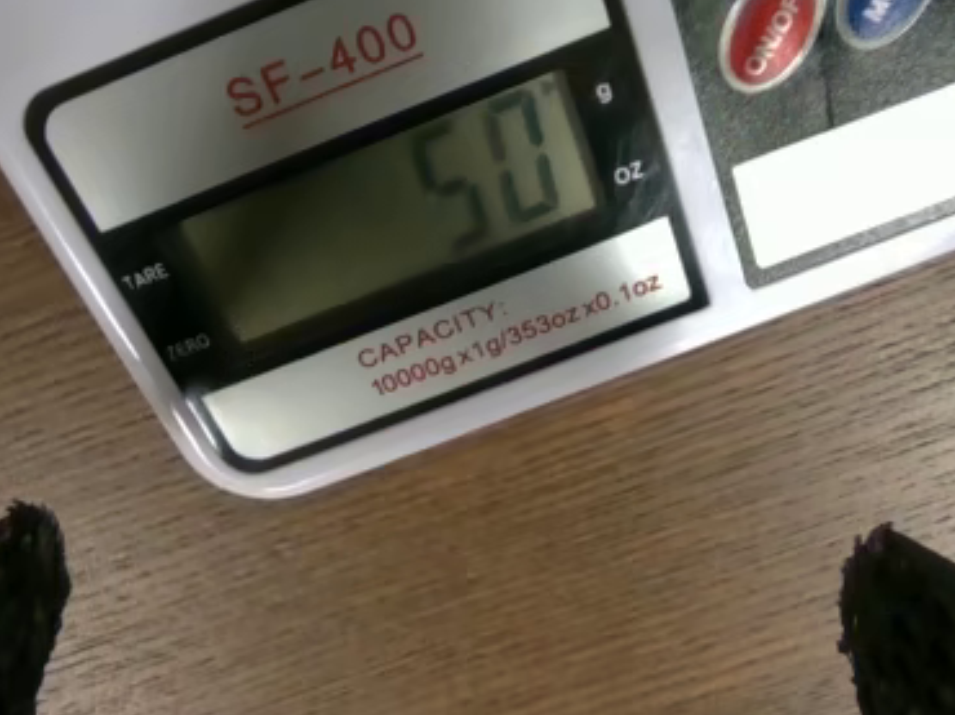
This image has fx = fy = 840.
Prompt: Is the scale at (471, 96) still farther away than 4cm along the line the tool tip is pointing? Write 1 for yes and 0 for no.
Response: 0

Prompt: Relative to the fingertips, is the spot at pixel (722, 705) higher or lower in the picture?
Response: lower

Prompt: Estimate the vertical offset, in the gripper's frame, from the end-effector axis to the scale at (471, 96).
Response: up by 4.8cm

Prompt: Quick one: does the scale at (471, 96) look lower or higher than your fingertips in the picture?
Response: higher

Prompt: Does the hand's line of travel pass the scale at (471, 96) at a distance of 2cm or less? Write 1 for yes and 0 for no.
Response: 0

